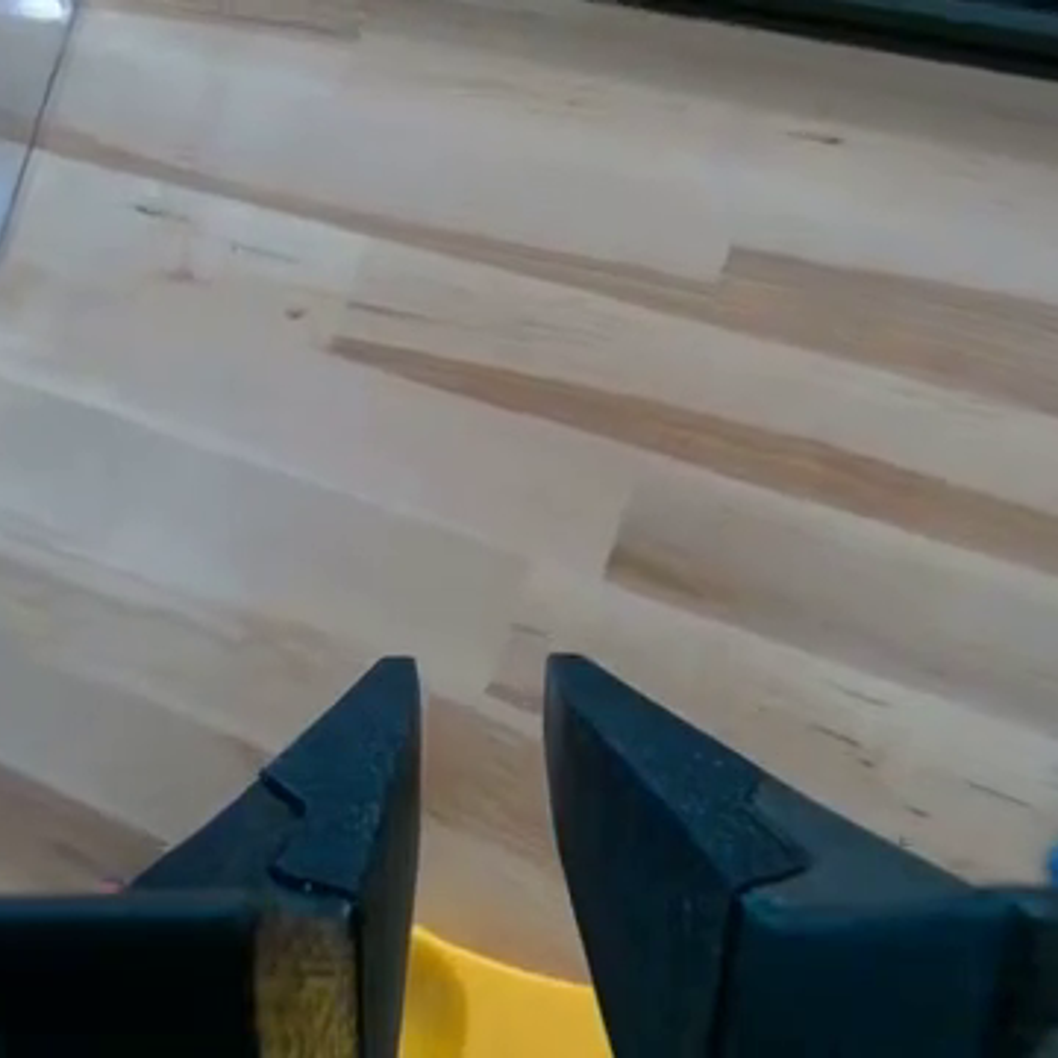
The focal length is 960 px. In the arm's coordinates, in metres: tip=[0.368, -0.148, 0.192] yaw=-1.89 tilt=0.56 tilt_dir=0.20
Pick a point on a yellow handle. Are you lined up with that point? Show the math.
Yellow handle: pixel (483, 1012)
Spot straight below the gripper: (625, 662)
Error right in the picture: about -0.041 m
Error up in the picture: about -0.102 m
Picture right, in the arm's axes = (cos(yaw), sin(yaw)) = (cos(-1.89), sin(-1.89)) = (-0.314, -0.949)
Picture up, in the arm's axes = (-sin(yaw), cos(yaw)) = (0.949, -0.314)
Move = error right * picture right + error up * picture up = -0.041 * (-0.314, -0.949) + (-0.102) * (0.949, -0.314) = (-0.084, 0.071) m
New position = tip + move = (0.368, -0.148) + (-0.084, 0.071) = (0.284, -0.077) m
Distance to move = sqrt((-0.084)^2 + 0.071^2) = 0.110 m
Lined up (within 0.02 m)? 0.110 >= 0.02, so no
